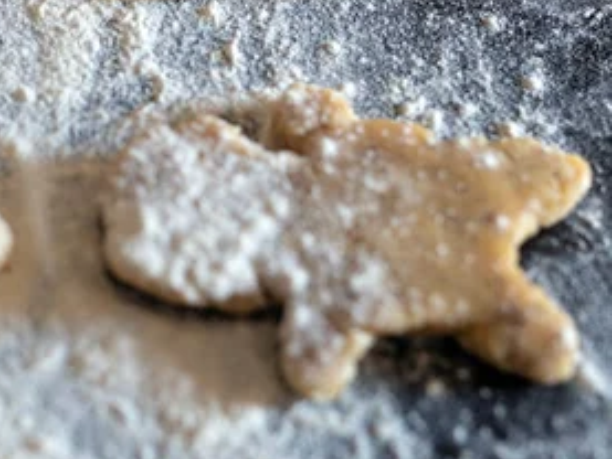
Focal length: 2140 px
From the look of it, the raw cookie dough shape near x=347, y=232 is 436 millimetres from the camera.
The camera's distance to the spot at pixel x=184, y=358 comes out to 429 millimetres.
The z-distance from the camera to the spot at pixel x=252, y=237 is 435 millimetres.
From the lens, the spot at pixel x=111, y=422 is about 419 millimetres away.
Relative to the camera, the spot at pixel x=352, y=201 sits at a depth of 440 millimetres.
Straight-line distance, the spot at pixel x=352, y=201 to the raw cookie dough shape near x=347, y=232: 7 millimetres.
